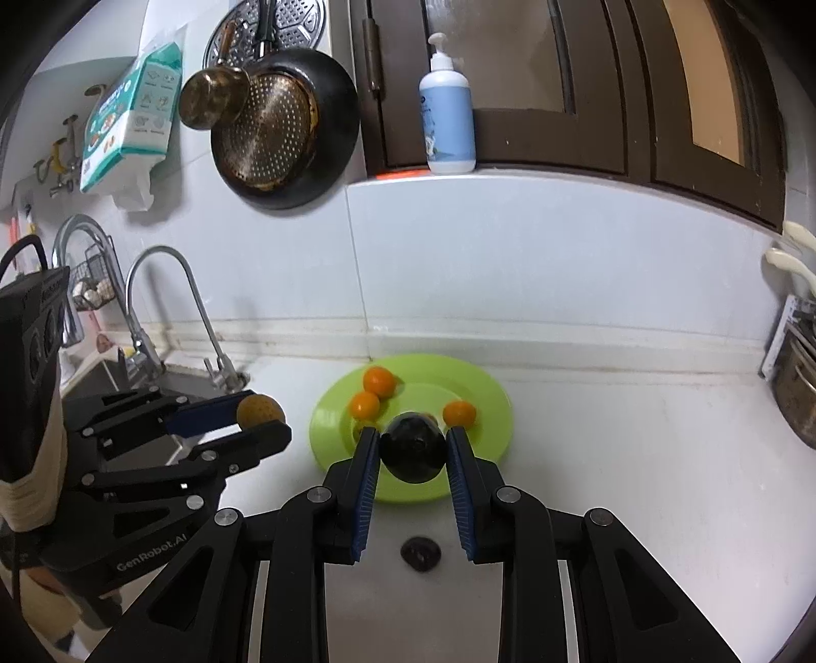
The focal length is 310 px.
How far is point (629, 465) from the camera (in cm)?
25.2
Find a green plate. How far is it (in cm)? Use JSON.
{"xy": [432, 381], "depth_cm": 39.1}
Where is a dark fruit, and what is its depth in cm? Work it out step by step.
Location: (412, 442)
Endpoints: (391, 422), (436, 475)
Span in the image = √((436 - 391)² + (475 - 422)²) = 70 px
Physical span ≈ 2.6 cm
Distance from the camera = focal length × physical span / span in the image = 310 × 2.6 / 70 = 11.5 cm
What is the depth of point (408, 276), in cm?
39.1
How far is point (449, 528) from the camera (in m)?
0.234
